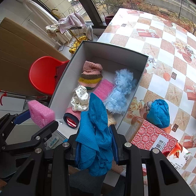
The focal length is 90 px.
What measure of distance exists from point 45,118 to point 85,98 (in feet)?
0.517

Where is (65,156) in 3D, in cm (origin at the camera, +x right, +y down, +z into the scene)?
(-2.6, 4.6, 6.1)

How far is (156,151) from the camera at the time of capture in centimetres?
5.9

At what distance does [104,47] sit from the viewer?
0.821 ft

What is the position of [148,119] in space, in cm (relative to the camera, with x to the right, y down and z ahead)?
(14.3, 5.9, 22.9)

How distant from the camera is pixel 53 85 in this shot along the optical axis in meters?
0.685

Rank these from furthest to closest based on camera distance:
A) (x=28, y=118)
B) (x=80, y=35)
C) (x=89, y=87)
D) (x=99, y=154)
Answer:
(x=80, y=35) → (x=89, y=87) → (x=28, y=118) → (x=99, y=154)

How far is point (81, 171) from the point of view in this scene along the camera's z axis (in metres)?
0.314

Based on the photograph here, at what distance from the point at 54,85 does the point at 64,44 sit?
3.038ft

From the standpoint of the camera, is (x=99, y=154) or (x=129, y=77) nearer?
(x=99, y=154)

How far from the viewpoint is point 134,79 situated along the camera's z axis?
262 millimetres

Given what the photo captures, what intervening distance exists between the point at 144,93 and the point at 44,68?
2.291 ft

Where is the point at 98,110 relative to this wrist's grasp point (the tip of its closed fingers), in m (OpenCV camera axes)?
(0.000, -0.031, -0.040)

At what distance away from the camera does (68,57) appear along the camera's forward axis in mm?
1126

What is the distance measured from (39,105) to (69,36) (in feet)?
4.401

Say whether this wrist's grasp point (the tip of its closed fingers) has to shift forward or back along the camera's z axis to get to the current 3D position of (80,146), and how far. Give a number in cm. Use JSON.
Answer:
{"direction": "back", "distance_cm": 5.0}

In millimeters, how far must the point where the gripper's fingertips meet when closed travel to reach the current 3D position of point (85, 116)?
40

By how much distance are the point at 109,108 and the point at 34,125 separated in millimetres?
989

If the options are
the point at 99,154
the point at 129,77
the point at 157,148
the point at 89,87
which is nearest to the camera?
the point at 99,154

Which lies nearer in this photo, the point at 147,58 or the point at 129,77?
the point at 147,58

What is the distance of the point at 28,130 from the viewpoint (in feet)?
2.530

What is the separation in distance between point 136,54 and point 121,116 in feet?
0.606

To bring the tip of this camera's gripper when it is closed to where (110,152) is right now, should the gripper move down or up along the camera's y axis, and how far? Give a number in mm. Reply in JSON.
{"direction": "down", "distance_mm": 18}

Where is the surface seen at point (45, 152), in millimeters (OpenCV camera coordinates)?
(-47, 48, 63)

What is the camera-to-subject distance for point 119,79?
9.95 inches

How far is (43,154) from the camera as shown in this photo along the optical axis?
0.192 ft

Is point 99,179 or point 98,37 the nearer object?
point 99,179
